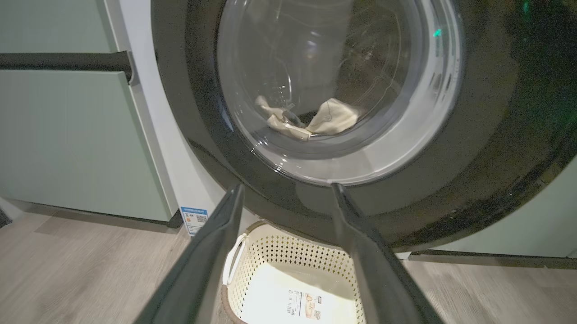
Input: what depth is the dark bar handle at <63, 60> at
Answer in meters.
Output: 0.365 meters
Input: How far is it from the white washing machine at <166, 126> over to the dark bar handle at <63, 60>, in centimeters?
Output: 20.9 centimeters
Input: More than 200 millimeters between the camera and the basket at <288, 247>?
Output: yes
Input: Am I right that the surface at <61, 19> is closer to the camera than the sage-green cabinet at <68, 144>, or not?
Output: yes
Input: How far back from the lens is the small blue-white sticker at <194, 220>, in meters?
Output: 0.557 meters
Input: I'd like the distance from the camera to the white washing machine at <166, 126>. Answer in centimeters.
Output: 40.4 centimeters
